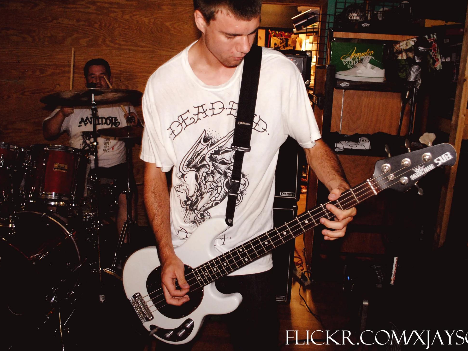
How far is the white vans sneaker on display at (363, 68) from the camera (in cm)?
263.7
